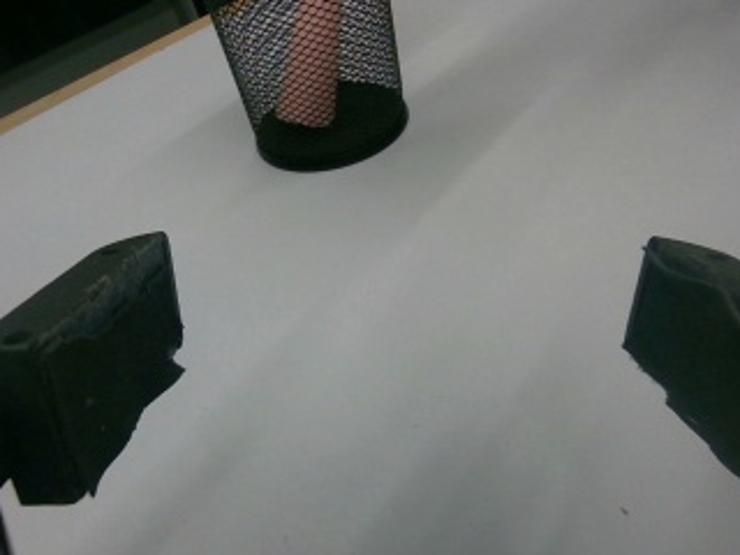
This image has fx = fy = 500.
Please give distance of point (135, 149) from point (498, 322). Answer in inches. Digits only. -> 9.7
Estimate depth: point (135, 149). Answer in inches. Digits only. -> 11.8
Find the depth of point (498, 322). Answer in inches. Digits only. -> 6.5
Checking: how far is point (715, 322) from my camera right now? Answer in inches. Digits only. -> 2.8
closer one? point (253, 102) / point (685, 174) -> point (685, 174)
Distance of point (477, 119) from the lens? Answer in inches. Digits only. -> 10.1
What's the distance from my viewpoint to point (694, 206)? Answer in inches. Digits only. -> 7.3
